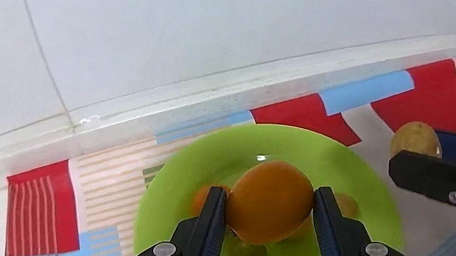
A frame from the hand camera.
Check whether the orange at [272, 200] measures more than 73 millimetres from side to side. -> No
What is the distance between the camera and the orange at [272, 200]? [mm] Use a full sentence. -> Relative to the camera, the orange at [272, 200] sits at a depth of 106 millimetres.
